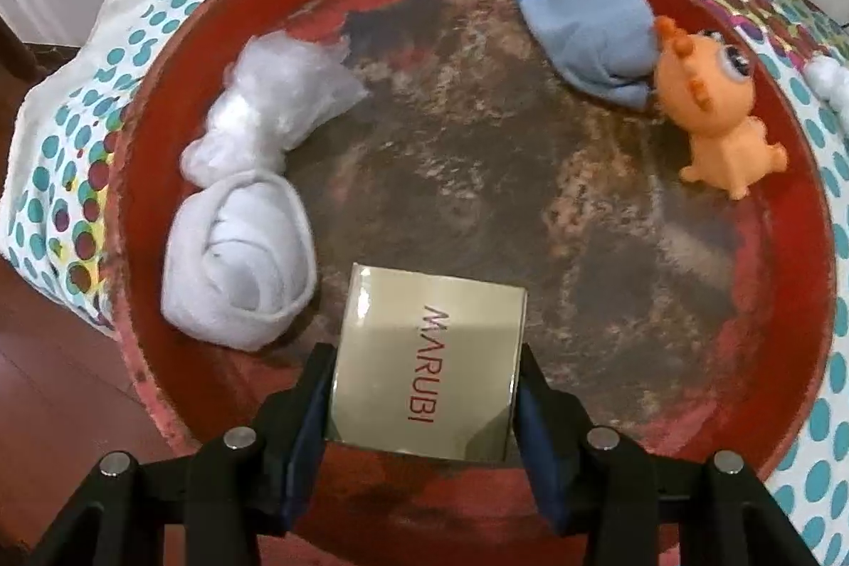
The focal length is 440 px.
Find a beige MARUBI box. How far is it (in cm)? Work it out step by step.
Location: (428, 362)
Edges: (336, 353), (516, 378)
Span in pixels = sqrt((516 - 336)**2 + (378 - 353)**2) = 182 px
Physical span ~ 4.2 cm
Distance = focal length * physical span / span in pixels = 440 * 4.2 / 182 = 10.2 cm
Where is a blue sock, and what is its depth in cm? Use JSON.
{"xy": [592, 27], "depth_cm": 17.5}
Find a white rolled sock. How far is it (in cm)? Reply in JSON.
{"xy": [240, 262], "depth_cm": 11.8}
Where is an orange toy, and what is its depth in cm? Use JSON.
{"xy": [713, 116], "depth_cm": 14.1}
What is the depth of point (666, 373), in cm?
15.5
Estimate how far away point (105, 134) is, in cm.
29.3
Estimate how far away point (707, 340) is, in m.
0.16
